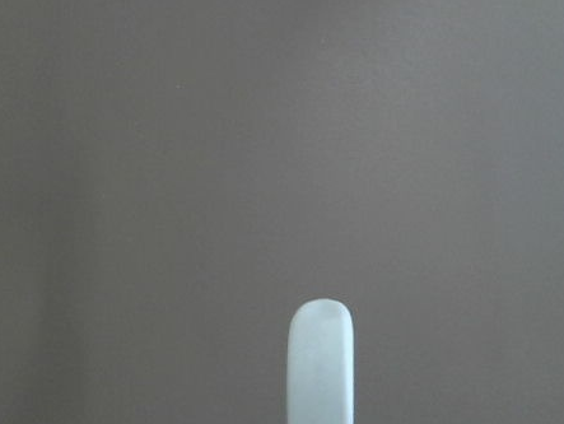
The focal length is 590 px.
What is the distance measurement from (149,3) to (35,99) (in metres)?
0.085

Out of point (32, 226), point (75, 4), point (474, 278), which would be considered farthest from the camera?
point (474, 278)

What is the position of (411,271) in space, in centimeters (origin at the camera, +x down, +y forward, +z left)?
(3.4, 33.8, -7.4)

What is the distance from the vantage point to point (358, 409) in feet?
1.037

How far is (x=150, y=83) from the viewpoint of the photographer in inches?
12.73

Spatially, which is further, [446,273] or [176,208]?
[446,273]

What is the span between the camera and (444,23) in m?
0.377

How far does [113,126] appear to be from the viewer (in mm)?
314

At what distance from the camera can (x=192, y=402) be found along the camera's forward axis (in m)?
0.297

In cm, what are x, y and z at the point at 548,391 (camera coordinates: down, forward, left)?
(10.2, 34.4, -15.2)

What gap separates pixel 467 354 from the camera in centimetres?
33.7

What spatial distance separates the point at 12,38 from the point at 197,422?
0.725ft

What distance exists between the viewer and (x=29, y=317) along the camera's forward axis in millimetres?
287

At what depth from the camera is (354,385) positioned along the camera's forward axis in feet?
1.044

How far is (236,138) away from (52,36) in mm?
113

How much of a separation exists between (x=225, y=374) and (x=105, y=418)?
6.1 centimetres

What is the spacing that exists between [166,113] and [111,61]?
0.136 feet

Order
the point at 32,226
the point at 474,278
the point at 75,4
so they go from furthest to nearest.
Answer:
the point at 474,278, the point at 75,4, the point at 32,226

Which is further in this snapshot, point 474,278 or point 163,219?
point 474,278

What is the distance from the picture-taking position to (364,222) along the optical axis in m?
0.337

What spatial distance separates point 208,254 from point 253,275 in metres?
0.027

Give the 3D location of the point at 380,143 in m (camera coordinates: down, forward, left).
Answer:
(-0.041, 0.349, -0.058)
